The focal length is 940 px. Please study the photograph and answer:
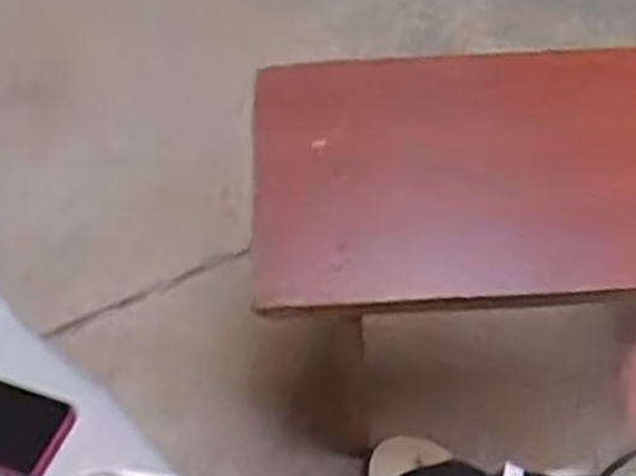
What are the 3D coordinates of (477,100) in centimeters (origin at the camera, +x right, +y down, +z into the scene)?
(13.0, -11.2, 76.2)

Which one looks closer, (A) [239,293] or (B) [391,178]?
(B) [391,178]

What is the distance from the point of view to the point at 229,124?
3.847 ft

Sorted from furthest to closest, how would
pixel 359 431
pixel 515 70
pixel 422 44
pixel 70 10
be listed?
pixel 70 10
pixel 422 44
pixel 359 431
pixel 515 70

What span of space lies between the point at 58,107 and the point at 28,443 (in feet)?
1.859

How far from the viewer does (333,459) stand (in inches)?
33.77

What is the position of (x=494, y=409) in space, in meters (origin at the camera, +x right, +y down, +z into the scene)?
(0.171, 0.166, 0.898)

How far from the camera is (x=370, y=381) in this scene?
884 mm

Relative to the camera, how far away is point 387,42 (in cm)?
128.7

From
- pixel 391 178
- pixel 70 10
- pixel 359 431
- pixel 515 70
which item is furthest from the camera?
pixel 70 10

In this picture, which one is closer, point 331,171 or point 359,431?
point 331,171

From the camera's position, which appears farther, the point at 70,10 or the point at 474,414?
the point at 70,10

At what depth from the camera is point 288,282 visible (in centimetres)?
74.5

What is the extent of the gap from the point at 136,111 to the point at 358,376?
524mm

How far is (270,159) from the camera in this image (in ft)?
2.391

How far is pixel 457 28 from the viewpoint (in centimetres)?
123.0

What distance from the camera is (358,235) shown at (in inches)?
28.33

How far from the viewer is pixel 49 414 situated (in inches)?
34.68

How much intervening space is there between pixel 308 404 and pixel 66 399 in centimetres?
22.3

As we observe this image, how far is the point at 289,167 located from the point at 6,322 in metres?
0.397

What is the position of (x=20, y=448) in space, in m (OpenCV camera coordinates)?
(-0.267, 0.190, 0.862)

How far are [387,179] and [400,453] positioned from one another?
0.841 feet

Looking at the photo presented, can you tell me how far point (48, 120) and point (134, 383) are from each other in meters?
0.535
